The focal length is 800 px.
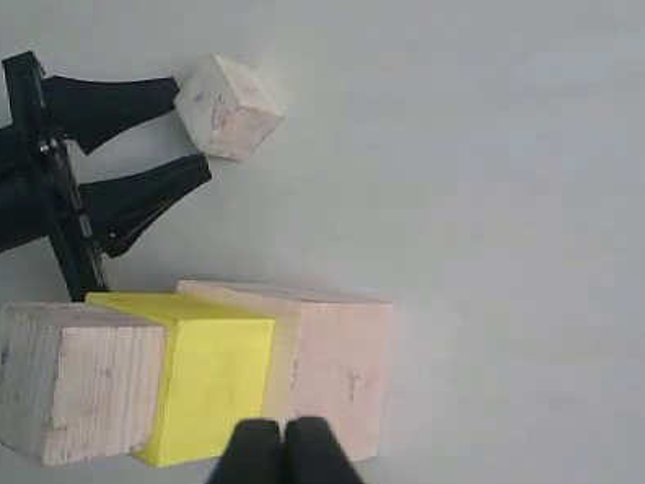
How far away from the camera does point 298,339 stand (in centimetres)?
37.0

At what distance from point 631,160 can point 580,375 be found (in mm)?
98

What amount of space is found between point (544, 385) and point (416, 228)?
101 mm

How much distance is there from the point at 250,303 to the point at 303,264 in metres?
0.087

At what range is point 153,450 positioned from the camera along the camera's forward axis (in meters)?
0.322

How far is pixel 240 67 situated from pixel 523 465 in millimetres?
274

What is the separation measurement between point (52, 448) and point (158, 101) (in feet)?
0.871

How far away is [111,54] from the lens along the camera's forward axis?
1.896ft

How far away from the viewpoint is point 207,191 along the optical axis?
0.512 meters

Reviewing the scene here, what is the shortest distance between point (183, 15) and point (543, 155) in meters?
0.271

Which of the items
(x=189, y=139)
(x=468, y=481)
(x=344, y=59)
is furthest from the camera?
(x=189, y=139)

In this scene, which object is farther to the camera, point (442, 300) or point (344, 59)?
point (344, 59)

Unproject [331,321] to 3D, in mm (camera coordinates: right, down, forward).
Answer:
(4, 39, 391)

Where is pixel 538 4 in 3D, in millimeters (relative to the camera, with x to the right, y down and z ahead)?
(103, -114, 396)

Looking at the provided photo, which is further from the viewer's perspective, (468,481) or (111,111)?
(111,111)

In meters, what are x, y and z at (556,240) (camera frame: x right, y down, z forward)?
(0.108, -0.001, 0.382)

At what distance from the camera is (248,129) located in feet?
1.576

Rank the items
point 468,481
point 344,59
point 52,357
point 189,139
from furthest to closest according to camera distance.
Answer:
point 189,139 → point 344,59 → point 468,481 → point 52,357

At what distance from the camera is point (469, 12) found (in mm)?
416

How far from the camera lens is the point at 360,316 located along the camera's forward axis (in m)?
0.411

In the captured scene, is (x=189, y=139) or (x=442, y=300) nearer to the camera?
(x=442, y=300)

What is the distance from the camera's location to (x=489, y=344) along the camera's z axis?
39.6 centimetres

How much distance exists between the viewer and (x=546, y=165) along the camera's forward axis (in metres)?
0.387
